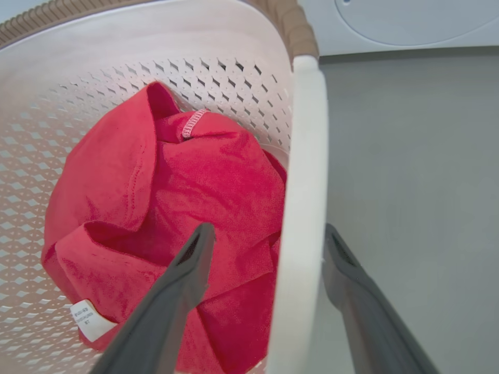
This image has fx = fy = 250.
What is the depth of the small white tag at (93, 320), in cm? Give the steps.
Actual span ≈ 2.8 cm
Edges: (80, 301), (103, 334)
Span in the image = √((103 − 80)² + (334 − 301)²) = 40 px
Distance from the camera = focal length × actual span / span in the image = 250 × 2.8 / 40 = 17.5 cm
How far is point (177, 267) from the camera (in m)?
0.08
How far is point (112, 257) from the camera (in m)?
0.15
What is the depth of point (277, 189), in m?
0.18
